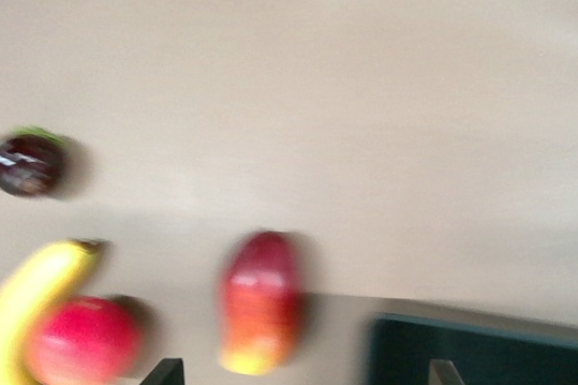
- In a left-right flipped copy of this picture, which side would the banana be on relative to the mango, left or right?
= right
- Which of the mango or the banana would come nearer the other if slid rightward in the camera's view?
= the banana
